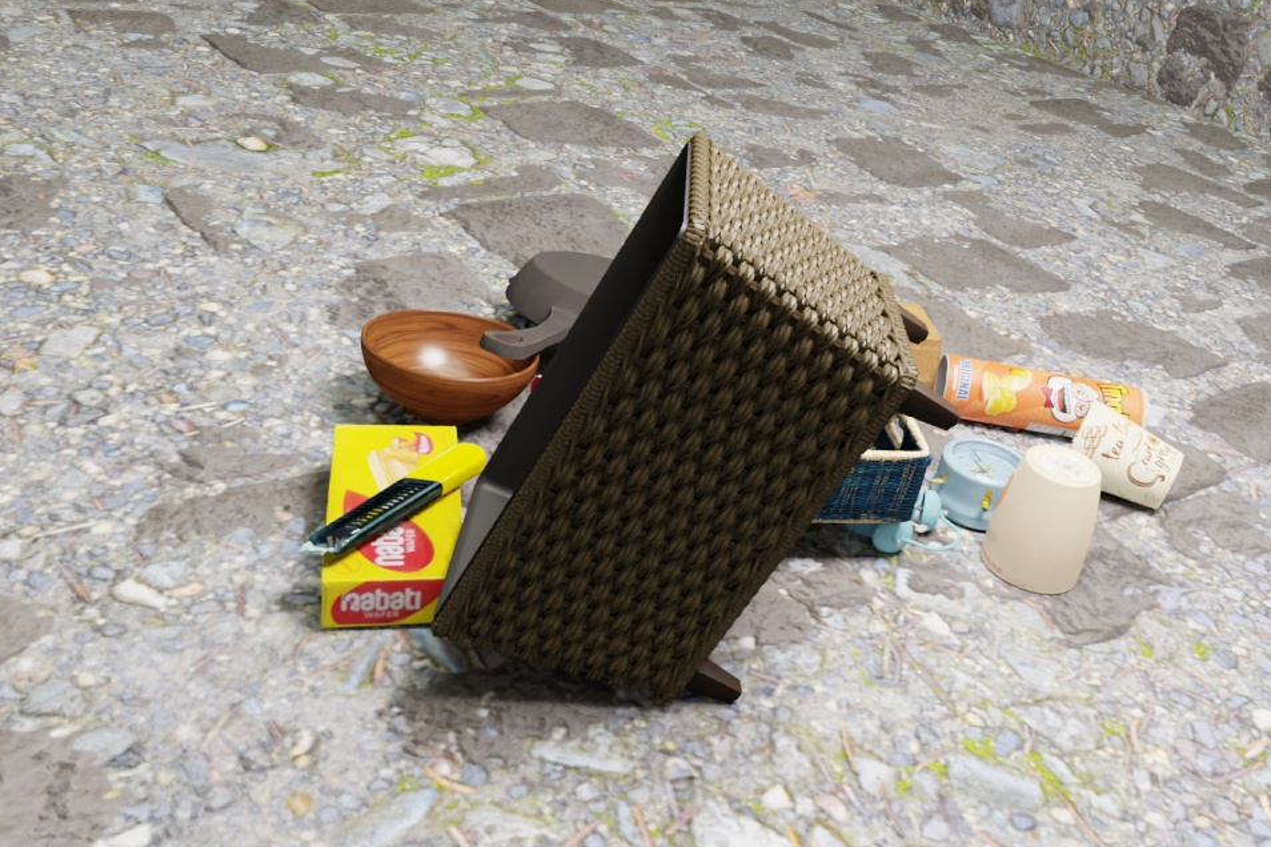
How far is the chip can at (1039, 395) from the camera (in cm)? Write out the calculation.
Opposite edges: (934, 384), (1144, 419)
True size across the line of sight ≈ 21.8 cm
Size in the image = √((1144 - 934)² + (419 - 384)²) = 213 px
Focal length ≈ 1220 px
Depth = focal length × true size / size in the image = 1220 × 21.8 / 213 = 124.9 cm
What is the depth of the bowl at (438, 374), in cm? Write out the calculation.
Opposite edges: (361, 350), (537, 365)
True size across the line of sight ≈ 15.3 cm
Size in the image = √((537 - 361)² + (365 - 350)²) = 177 px
Depth = focal length × true size / size in the image = 1220 × 15.3 / 177 = 105.5 cm
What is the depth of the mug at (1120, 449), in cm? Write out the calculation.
Opposite edges: (1077, 431), (1171, 487)
True size across the line of sight ≈ 10.7 cm
Size in the image = √((1171 - 1077)² + (487 - 431)²) = 109 px
Depth = focal length × true size / size in the image = 1220 × 10.7 / 109 = 119.8 cm
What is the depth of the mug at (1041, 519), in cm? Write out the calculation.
Opposite edges: (1071, 448), (1020, 588)
True size across the line of sight ≈ 12.6 cm
Size in the image = √((1071 - 1020)² + (588 - 448)²) = 149 px
Depth = focal length × true size / size in the image = 1220 × 12.6 / 149 = 103.2 cm
